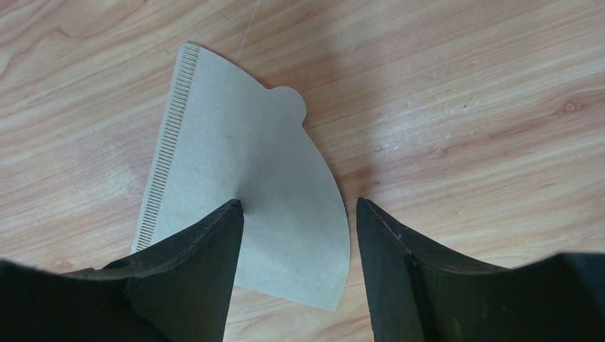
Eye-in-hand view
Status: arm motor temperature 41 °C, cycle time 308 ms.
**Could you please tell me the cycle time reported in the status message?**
308 ms.

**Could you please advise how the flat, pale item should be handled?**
Grip it gently by an edge so that it doesn't crease or tear.

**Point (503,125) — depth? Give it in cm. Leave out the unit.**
13.3

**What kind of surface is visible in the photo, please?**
A light brown wood-grain surface.

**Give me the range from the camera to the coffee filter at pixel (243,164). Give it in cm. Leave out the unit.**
14.2

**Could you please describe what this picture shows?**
A flat, pale, paper-like item with a crimped strip along one straight edge, a curved opposite edge and a small rounded tab lies between two black gripper fingers on a wood-grain surface.

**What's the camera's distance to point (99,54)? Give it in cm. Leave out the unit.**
12.4

